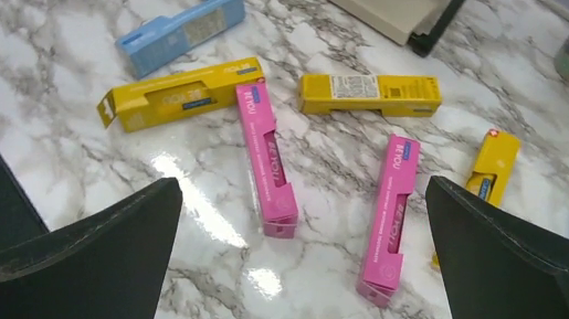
i need the depth for the pink carton located at [378, 283]
Report lengths in centimeters. A rough figure will do. Digits only.
=> 37
How long is the yellow carton located at [157, 100], as best you can tell? Report lengths in centimeters. A rough figure will do. Digits only.
=> 17
Checking: how far is the yellow carton located at [157, 100] from my camera right now? Report lengths in centimeters. A rough figure will do. Digits only.
=> 46
